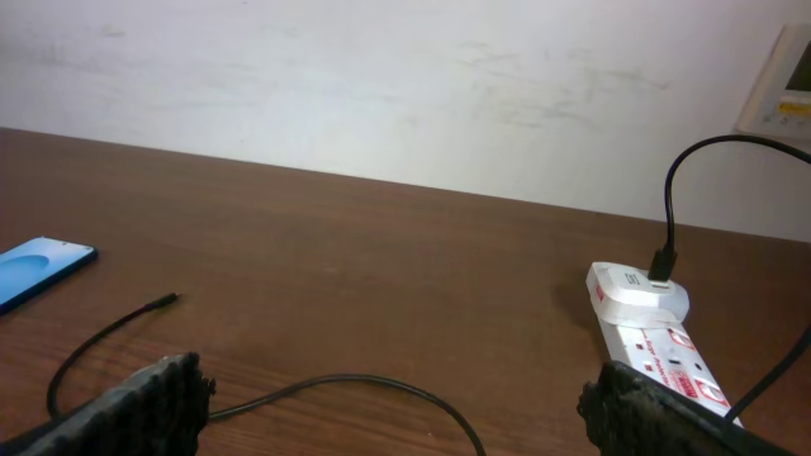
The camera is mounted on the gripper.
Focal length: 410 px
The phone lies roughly 44.9 cm from the fingertips.
